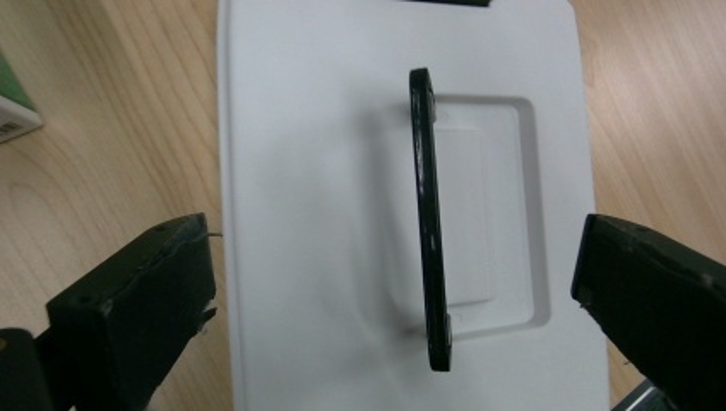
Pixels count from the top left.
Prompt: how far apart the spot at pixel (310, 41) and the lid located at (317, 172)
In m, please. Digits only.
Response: 0.055

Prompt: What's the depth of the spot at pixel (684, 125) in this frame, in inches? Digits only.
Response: 9.4

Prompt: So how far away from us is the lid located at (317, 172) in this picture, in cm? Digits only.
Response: 15.4

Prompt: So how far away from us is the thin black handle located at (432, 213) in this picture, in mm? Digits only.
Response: 121

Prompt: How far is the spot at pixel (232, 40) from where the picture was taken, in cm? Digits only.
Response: 14.9

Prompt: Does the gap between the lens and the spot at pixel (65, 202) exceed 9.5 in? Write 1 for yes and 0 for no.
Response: 0

